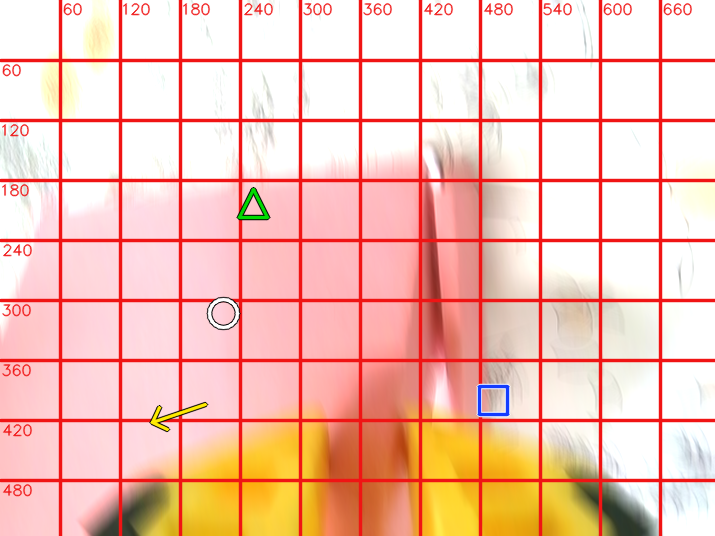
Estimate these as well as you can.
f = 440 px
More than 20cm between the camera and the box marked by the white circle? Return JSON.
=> {"estimate": false}
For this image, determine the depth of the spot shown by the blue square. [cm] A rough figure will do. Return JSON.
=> {"estimate_cm": 13}
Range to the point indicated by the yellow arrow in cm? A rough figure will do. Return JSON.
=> {"estimate_cm": 13}
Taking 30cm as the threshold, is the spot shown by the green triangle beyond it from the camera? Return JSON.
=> {"estimate": false}
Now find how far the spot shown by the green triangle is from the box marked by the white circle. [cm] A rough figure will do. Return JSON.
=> {"estimate_cm": 3}
